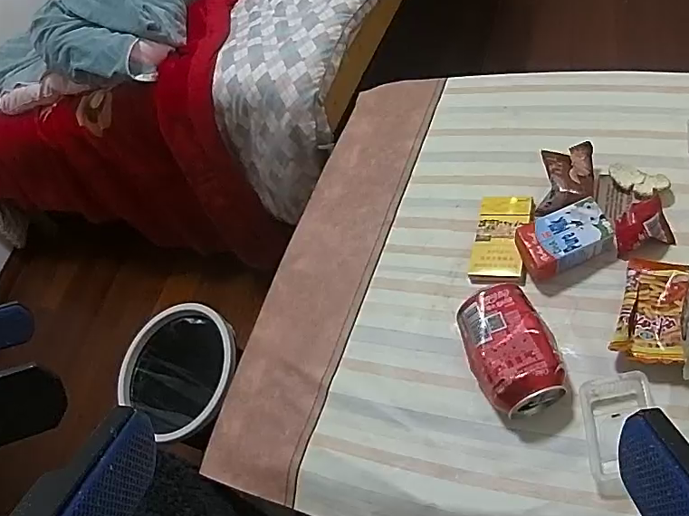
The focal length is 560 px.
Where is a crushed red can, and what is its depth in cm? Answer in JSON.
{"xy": [513, 353], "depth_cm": 44.5}
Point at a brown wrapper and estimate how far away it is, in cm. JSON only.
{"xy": [572, 167], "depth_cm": 56.2}
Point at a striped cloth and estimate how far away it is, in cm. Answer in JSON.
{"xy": [482, 480], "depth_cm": 44.6}
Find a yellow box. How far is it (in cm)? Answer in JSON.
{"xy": [500, 240], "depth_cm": 56.3}
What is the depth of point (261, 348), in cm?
61.4
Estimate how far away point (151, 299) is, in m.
1.409
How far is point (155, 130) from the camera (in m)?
1.002
